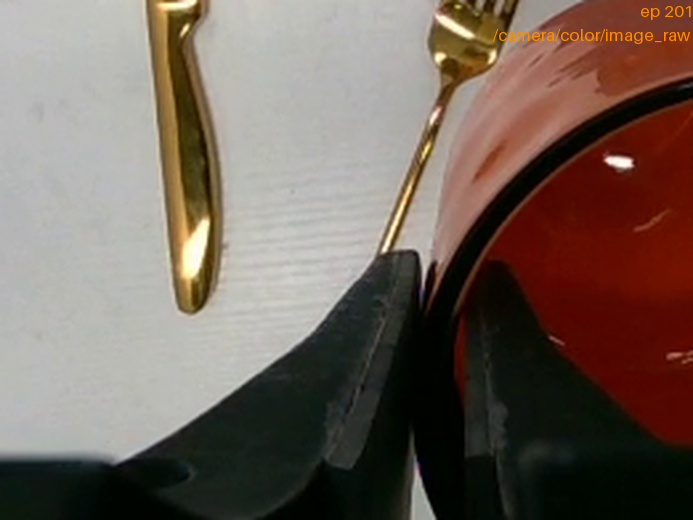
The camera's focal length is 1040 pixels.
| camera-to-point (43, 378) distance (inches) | 15.4 |
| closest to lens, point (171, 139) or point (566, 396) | point (566, 396) |
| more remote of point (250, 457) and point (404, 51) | point (404, 51) |
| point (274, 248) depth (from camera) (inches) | 14.3 |
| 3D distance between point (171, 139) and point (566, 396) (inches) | 10.9 |
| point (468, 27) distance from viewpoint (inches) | 12.9 |
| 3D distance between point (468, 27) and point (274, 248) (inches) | 3.9 |
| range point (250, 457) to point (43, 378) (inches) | 12.9 |
